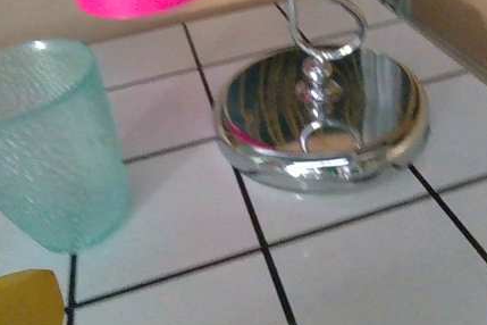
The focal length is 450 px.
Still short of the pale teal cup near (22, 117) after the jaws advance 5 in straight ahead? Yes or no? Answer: No
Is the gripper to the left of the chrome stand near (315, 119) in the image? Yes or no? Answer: Yes
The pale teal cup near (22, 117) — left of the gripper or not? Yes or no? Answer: Yes
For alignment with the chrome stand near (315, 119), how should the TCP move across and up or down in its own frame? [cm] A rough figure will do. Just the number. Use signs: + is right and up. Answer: 3, -6
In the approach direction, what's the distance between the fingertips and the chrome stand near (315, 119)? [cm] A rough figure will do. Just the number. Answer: 20
